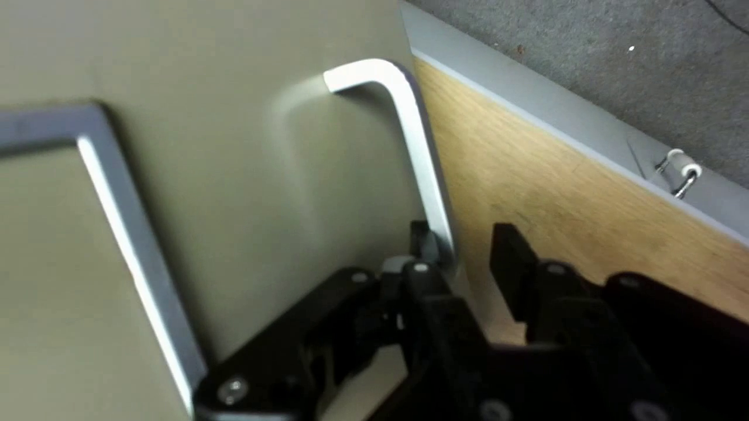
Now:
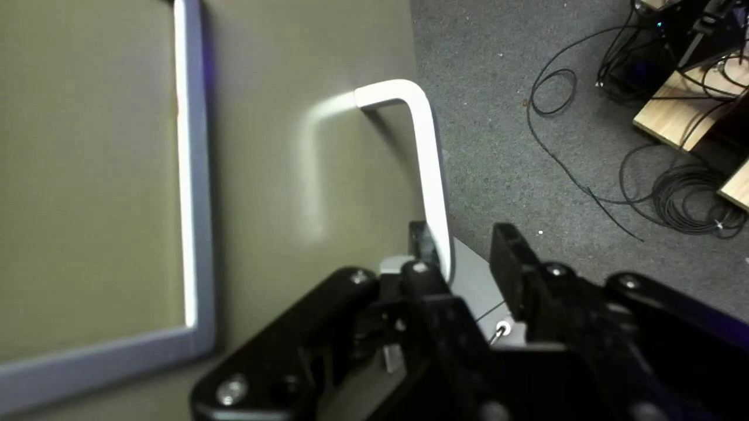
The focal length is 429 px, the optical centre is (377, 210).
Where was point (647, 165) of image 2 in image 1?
out of view
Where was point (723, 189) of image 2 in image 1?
out of view
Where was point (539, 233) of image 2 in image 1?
[626, 48]
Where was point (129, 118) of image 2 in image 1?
out of view
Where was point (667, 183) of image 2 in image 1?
out of view
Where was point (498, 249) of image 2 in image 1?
on the gripper
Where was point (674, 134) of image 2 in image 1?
out of view
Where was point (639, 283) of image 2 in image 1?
on the gripper
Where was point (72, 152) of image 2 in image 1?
out of view
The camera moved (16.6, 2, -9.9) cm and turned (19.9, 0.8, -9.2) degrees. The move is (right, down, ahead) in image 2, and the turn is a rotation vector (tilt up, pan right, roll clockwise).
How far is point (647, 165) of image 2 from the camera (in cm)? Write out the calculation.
In image 1: out of view, so can't triangulate
Depth ≈ 115.1 cm
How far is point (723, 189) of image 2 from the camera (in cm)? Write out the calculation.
In image 1: out of view, so can't triangulate
Depth ≈ 102.4 cm
